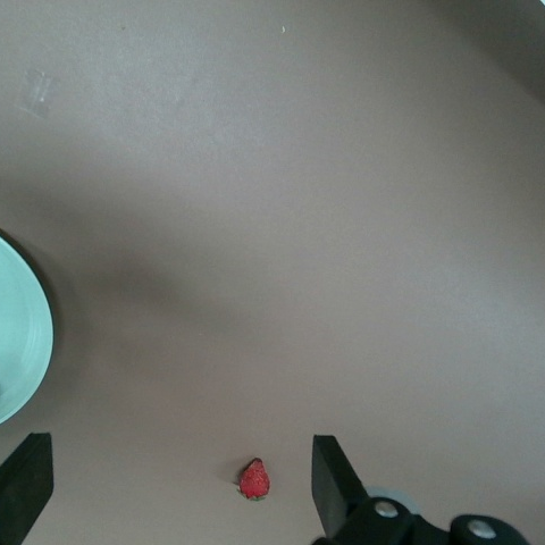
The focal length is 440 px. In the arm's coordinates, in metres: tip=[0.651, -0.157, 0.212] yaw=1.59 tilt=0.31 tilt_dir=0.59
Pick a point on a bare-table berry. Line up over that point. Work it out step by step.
Bare-table berry: pixel (253, 478)
Where the gripper would land: (154, 266)
Gap right in the image ~ 0.083 m
Gap up in the image ~ -0.217 m
Image right, in the arm's axes = (cos(yaw), sin(yaw)) = (cos(1.59), sin(1.59)) = (-0.019, 1.000)
Image up, in the arm's axes = (-sin(yaw), cos(yaw)) = (-1.000, -0.019)
Move = gap right * image right + gap up * image up = 0.083 * (-0.019, 1.000) + (-0.217) * (-1.000, -0.019) = (0.215, 0.087) m
Goal = tip + move = (0.651, -0.157) + (0.215, 0.087) = (0.866, -0.070) m
Distance to move = sqrt(0.215**2 + 0.087**2) = 0.232 m
Already lined up (within 0.02 m)? 0.232 >= 0.02, so no
